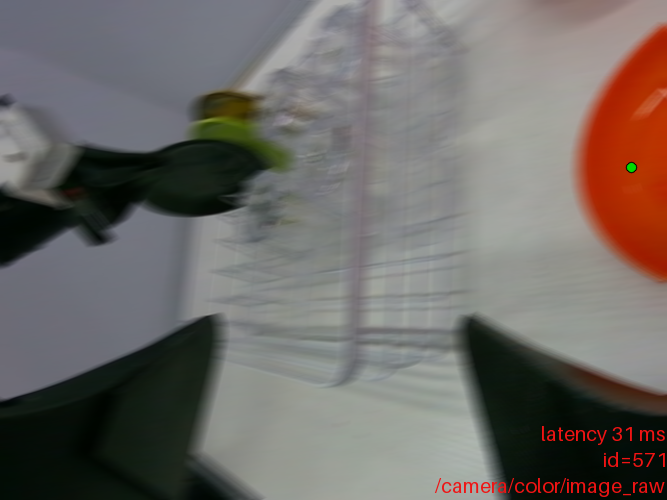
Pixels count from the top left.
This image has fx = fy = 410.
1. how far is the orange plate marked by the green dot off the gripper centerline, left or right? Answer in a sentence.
Lining my fingers up with the orange plate marked by the green dot takes a sideways move of 15.7 cm right.
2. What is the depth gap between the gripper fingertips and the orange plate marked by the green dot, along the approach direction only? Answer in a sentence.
Along the gripper's pointing direction, the orange plate marked by the green dot lies ahead of the fingertips by 9.5 cm.
